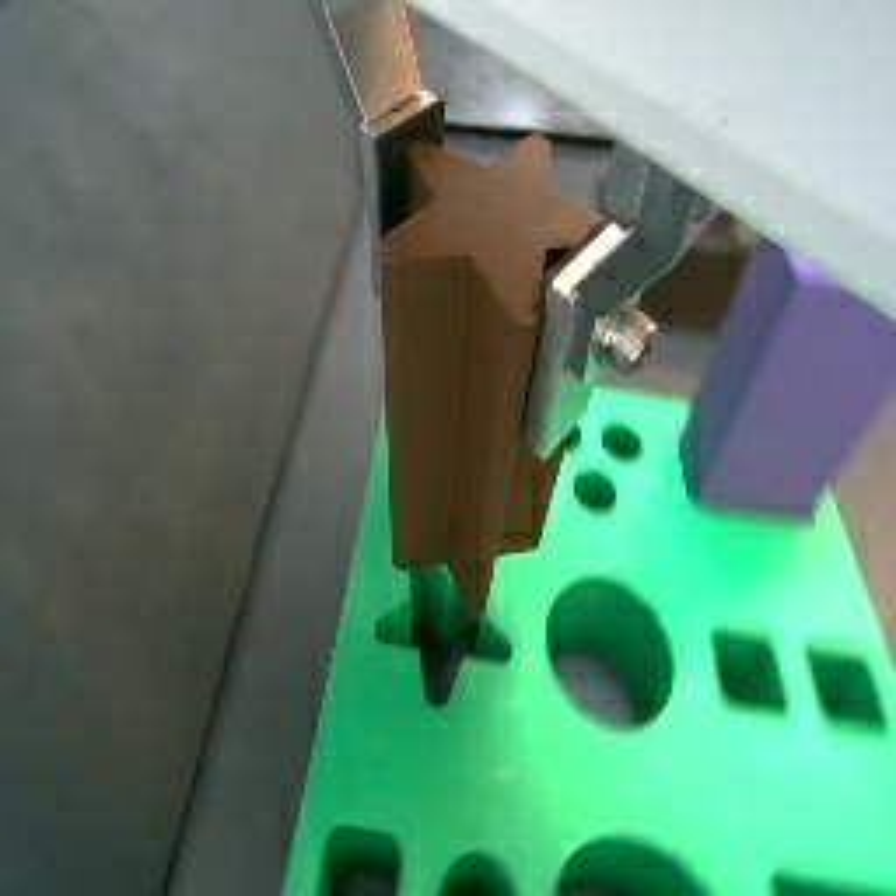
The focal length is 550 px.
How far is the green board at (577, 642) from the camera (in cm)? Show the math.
True size ≈ 23.2 cm
Edges: (337, 642), (883, 642)
Size in pixels = 883 - 337 = 546 px
Distance = focal length × true size / size in pixels = 550 × 23.2 / 546 = 23.4 cm
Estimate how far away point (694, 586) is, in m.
0.244
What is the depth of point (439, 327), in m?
0.128
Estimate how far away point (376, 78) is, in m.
0.129
